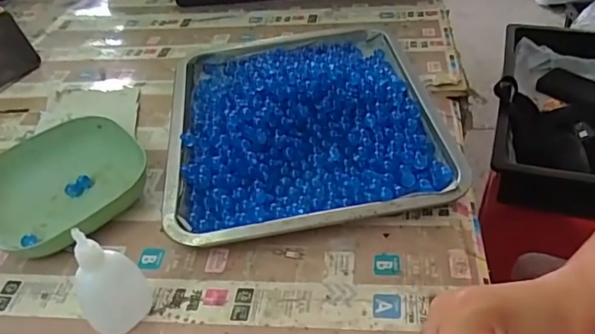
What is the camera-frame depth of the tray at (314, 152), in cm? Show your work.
Edge pixels: (160, 217), (467, 165)
True span parallel to the image plane ≈ 31.8 cm
Apparent span = √((467 − 160)² + (217 − 165)²) = 311 px
Focal length ≈ 510 px
Depth = focal length × true span ÷ apparent span = 510 × 31.8 ÷ 311 = 52.1 cm
